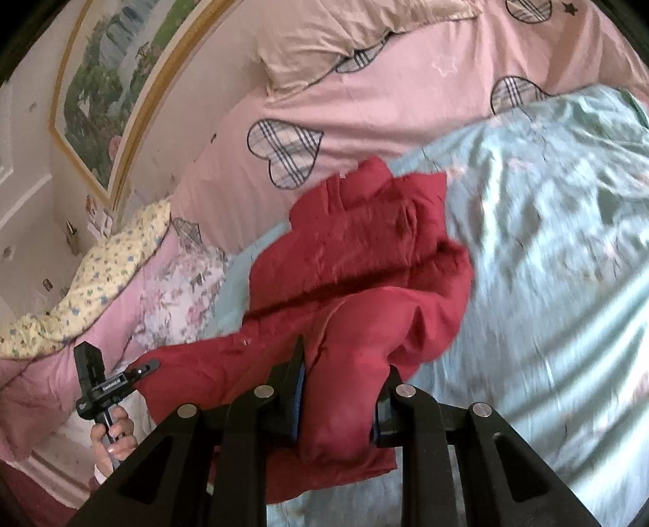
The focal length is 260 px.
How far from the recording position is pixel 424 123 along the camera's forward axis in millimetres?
479

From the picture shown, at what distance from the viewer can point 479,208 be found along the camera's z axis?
0.331 meters

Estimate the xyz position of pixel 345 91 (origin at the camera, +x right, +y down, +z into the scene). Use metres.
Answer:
(0.044, -0.395, 0.489)

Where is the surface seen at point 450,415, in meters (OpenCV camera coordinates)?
(0.040, 0.048, 0.063)

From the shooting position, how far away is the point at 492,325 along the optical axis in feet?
0.715

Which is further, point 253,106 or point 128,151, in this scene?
point 128,151

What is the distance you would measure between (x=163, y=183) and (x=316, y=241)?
3.602 feet

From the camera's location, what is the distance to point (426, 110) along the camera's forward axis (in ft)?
1.518

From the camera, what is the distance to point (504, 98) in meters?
0.376

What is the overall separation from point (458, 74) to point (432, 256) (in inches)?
17.66

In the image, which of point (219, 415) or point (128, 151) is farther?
point (128, 151)

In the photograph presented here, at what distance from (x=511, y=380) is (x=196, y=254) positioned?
1004mm

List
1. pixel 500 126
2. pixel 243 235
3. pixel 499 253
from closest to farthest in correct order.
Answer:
pixel 499 253
pixel 500 126
pixel 243 235

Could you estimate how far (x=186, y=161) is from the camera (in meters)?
0.985

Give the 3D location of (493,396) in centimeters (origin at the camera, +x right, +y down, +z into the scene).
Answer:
(14.5, 11.3, 16.3)

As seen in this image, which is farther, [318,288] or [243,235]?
[243,235]

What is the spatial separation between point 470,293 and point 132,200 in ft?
5.574

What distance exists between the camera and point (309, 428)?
0.230ft

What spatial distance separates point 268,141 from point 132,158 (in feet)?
3.250

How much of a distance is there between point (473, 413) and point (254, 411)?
2.66 inches

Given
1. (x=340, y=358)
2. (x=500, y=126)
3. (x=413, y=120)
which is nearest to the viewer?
(x=340, y=358)

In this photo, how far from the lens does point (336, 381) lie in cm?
8.0

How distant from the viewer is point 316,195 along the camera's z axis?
1.942ft
